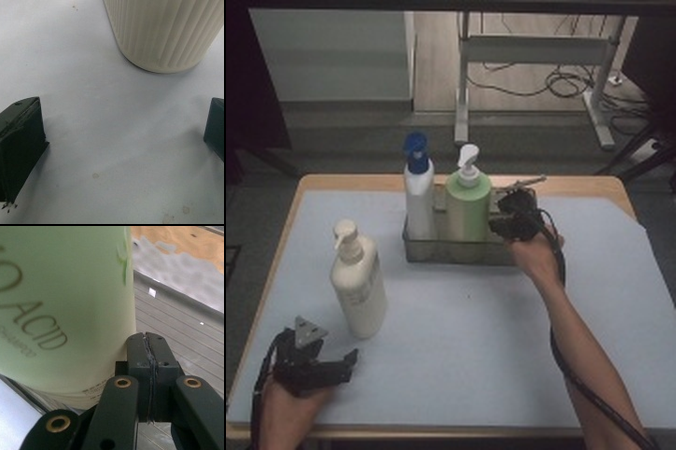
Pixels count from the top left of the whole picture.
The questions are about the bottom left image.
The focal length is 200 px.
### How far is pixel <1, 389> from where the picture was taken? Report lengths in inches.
7.1 in.

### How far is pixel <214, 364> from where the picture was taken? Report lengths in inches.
6.5 in.

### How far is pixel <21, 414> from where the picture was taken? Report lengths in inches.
6.7 in.

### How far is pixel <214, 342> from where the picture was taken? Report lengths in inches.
6.8 in.

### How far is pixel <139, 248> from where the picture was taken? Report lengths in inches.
7.5 in.

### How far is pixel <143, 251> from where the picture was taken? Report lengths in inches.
7.5 in.

